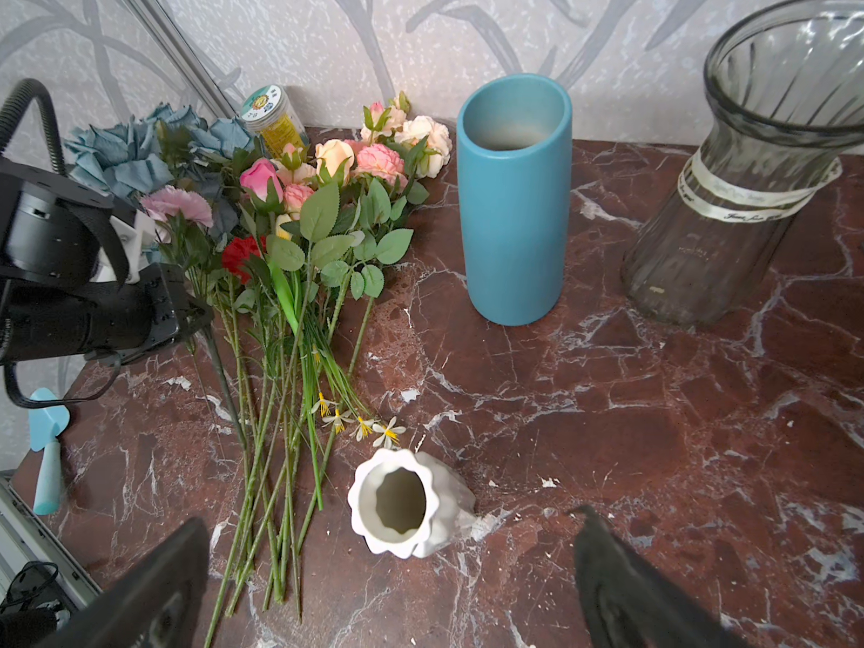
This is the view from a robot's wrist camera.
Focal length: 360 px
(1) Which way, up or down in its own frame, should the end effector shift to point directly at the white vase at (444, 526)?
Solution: Down.
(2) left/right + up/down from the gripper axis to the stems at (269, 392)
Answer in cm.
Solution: 15.8cm to the left and 19.4cm down.
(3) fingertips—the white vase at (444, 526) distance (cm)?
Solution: 12.4cm.
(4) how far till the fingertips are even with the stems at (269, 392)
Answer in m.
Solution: 0.323m.
